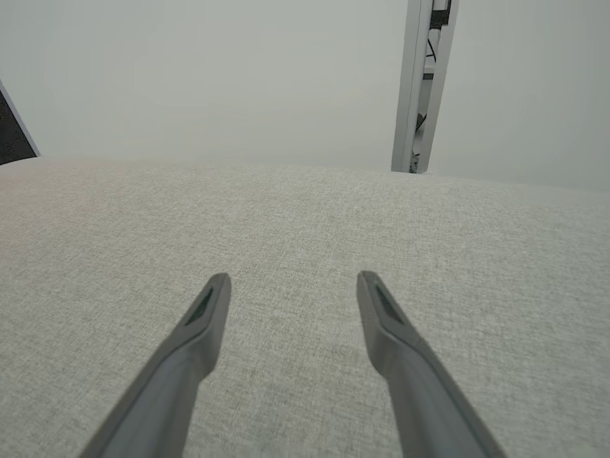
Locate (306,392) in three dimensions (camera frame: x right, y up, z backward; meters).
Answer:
(0.001, -0.067, -0.124)

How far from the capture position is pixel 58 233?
0.239m

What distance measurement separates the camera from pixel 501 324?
0.148 metres

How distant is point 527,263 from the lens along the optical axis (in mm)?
186

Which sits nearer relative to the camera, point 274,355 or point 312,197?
point 274,355

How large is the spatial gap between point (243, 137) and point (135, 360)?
0.581 metres

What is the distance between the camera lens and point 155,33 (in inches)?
23.41

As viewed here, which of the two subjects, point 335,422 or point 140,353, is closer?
point 335,422

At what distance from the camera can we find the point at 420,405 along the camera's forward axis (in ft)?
0.202

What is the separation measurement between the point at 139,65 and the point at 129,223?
546 mm

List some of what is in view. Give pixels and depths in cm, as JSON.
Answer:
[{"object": "grey metal post", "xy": [422, 83], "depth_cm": 53.9}]

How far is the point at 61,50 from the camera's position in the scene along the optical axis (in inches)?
26.17

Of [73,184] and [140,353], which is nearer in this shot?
[140,353]

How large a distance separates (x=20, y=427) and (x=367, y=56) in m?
0.589

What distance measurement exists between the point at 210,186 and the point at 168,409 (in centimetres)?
26.4

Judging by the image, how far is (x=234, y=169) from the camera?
0.349 meters

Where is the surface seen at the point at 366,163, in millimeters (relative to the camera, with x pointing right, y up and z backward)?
(117, 126, -624)

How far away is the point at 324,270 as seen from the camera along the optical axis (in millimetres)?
185
